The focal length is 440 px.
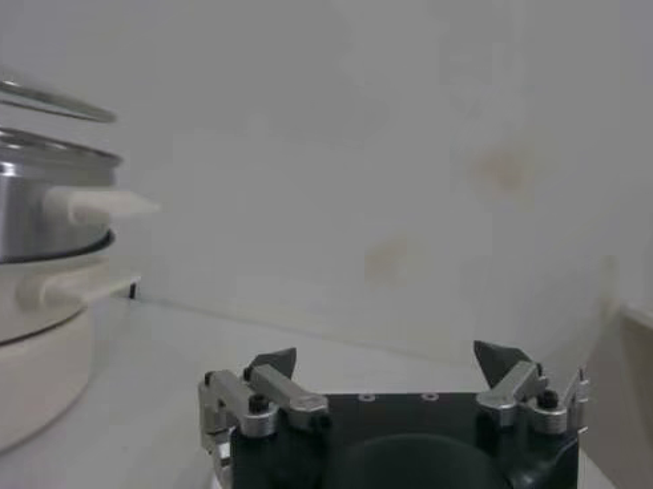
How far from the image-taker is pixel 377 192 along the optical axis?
0.673 metres

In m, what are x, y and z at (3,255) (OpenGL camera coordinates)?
(-0.207, -0.007, -0.300)

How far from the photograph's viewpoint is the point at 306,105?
0.665m

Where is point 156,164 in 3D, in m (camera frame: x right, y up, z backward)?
(-0.254, 0.121, -0.686)

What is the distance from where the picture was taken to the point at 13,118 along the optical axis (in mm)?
682

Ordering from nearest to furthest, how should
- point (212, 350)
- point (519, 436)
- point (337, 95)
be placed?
point (519, 436)
point (212, 350)
point (337, 95)

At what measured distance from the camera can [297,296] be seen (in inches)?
27.38

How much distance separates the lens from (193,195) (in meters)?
0.688

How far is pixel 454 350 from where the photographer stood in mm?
692

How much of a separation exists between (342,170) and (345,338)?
10.32 inches

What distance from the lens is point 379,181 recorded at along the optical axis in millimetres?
671

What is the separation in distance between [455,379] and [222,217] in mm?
423

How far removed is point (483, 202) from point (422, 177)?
0.342ft

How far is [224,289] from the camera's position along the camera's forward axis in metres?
0.701

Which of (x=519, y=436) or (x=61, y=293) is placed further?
(x=61, y=293)

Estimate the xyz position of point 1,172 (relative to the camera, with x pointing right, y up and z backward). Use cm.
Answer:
(-20.0, 4.5, -29.0)

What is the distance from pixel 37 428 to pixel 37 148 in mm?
215

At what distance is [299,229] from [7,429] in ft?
1.410

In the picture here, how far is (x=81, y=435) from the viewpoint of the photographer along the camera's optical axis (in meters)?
0.367

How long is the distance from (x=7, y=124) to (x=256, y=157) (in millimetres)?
362

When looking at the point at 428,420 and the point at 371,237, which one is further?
the point at 371,237

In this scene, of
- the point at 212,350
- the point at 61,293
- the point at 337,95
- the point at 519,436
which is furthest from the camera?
the point at 337,95

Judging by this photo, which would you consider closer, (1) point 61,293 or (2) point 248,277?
(1) point 61,293
